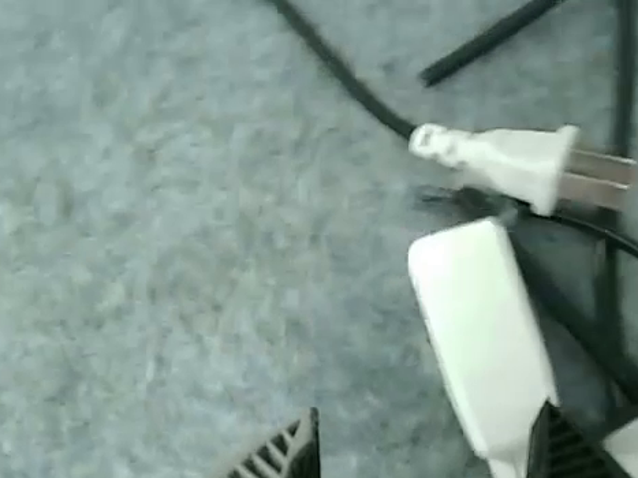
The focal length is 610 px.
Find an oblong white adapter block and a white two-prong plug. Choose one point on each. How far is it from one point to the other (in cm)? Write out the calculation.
Oblong white adapter block: pixel (481, 340), depth: about 12.5 cm
White two-prong plug: pixel (515, 157), depth: about 14.2 cm
Gap in the image plane: about 4.3 cm
Depth gap = 14.2 - 12.5 = 1.7 cm
Straight-line distance = sqrt(gap in the image plane^2 + depth gap^2) = sqrt(4.3^2 + 1.7^2) = 4.6 cm
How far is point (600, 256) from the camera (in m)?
0.152
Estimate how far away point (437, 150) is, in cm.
15.3
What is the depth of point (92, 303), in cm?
16.4
